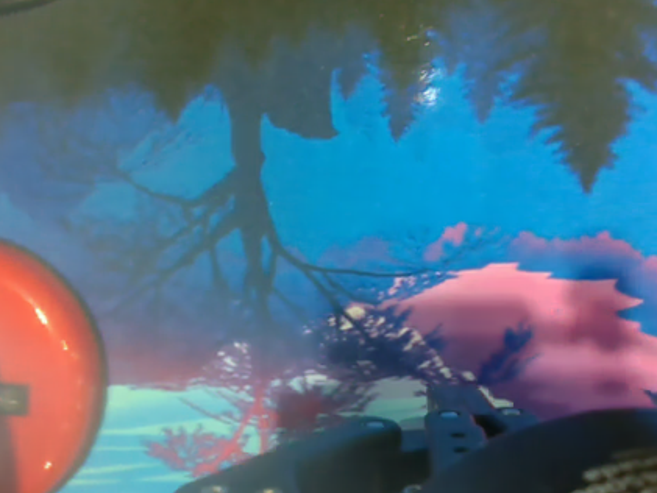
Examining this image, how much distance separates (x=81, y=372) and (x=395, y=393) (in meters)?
0.147

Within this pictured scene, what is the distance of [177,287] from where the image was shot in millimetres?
341

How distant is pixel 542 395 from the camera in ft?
1.097

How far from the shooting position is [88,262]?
343 mm

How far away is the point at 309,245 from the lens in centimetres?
33.5

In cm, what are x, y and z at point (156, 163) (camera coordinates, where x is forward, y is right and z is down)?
(33.6, -8.2, -4.0)

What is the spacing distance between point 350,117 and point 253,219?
0.066 m

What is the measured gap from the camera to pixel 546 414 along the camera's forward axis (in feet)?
1.098

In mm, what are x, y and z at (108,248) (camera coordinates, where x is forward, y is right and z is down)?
(342, -106, 1)

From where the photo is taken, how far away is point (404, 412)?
1.112 ft

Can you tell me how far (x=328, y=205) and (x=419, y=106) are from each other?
62 millimetres

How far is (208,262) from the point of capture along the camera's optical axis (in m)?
0.339

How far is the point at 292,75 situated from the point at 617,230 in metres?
0.166

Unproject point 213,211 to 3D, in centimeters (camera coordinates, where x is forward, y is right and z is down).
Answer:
(33.6, -5.5, -1.7)

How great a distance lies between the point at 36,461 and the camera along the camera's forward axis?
1.080ft

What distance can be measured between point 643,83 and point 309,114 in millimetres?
152

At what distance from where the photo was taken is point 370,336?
0.337 metres

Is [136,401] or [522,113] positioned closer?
[522,113]

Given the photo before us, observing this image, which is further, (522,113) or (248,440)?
(248,440)

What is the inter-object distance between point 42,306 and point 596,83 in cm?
27.1
